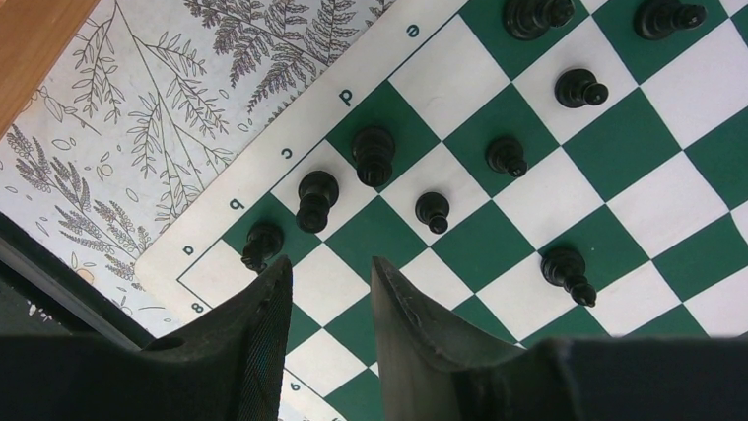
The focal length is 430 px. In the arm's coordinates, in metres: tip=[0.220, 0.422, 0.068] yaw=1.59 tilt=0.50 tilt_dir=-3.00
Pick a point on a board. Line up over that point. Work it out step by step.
Board: at (630, 193)
Going straight down, the gripper lands at: (341, 203)
Offset right in the picture ≈ 0.132 m
Offset up in the picture ≈ 0.006 m
Picture right, in the arm's axes = (cos(yaw), sin(yaw)) = (cos(1.59), sin(1.59)) = (-0.019, 1.000)
Picture up, in the arm's axes = (-sin(yaw), cos(yaw)) = (-1.000, -0.019)
Move = offset right × picture right + offset up × picture up = 0.132 × (-0.019, 1.000) + 0.006 × (-1.000, -0.019) = (-0.009, 0.132) m
Goal = tip + move = (0.220, 0.422) + (-0.009, 0.132) = (0.211, 0.554) m
Distance to move = √((-0.009)² + 0.132²) = 0.132 m
Lined up to begin with (within 0.02 m)? 0.132 ≥ 0.02, so no
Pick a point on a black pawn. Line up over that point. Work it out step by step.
Black pawn: at (564, 262)
Going straight down, the gripper lands at: (341, 203)
Offset right in the picture ≈ 0.106 m
Offset up in the picture ≈ -0.026 m
Picture right, in the arm's axes = (cos(yaw), sin(yaw)) = (cos(1.59), sin(1.59)) = (-0.019, 1.000)
Picture up, in the arm's axes = (-sin(yaw), cos(yaw)) = (-1.000, -0.019)
Move = offset right × picture right + offset up × picture up = 0.106 × (-0.019, 1.000) + (-0.026) × (-1.000, -0.019) = (0.024, 0.106) m
Goal = tip + move = (0.220, 0.422) + (0.024, 0.106) = (0.244, 0.528) m
Distance to move = √(0.024² + 0.106²) = 0.109 m
Lined up to begin with (within 0.02 m)? 0.109 ≥ 0.02, so no
